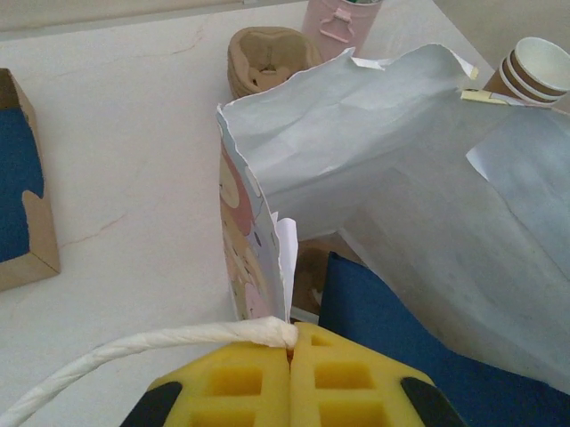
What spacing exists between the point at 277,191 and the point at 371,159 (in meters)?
0.055

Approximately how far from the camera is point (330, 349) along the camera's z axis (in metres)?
0.076

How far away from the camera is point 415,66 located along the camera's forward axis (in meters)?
0.138

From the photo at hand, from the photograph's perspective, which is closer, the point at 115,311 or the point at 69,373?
the point at 69,373

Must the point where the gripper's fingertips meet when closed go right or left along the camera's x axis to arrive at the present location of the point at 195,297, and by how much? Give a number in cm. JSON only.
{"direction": "left", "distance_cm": 8.9}

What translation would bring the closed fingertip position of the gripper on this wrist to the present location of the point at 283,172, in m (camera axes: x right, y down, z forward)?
(-0.002, -0.054, 0.070)

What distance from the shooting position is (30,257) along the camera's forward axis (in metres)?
0.277

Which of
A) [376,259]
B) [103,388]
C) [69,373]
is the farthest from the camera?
[103,388]

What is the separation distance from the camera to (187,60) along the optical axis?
47.0 cm

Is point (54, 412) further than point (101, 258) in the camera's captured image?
No

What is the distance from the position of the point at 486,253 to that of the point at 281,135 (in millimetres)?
126

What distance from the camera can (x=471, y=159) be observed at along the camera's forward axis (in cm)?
16.4

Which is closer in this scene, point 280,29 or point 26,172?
point 26,172

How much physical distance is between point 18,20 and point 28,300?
0.376 meters

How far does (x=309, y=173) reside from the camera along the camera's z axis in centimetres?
17.3

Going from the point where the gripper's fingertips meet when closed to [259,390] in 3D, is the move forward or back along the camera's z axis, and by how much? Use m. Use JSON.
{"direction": "back", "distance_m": 0.024}

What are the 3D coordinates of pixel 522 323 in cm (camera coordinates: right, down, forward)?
(12.5, 5.9, 18.4)

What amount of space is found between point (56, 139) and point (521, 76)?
54.9cm

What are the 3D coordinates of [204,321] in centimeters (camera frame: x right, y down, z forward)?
(-7.7, 10.3, 33.1)

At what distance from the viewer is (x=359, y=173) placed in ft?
0.644

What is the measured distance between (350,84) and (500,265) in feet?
0.402

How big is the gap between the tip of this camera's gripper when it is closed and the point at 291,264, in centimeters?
2.1

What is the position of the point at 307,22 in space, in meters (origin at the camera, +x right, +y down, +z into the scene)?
(0.030, -0.254, 0.464)

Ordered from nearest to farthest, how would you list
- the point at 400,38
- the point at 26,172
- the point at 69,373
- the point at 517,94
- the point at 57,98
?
the point at 69,373
the point at 26,172
the point at 57,98
the point at 517,94
the point at 400,38

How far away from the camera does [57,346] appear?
29.9 centimetres

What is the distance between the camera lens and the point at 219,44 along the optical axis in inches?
19.50

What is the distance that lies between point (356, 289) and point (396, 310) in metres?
0.028
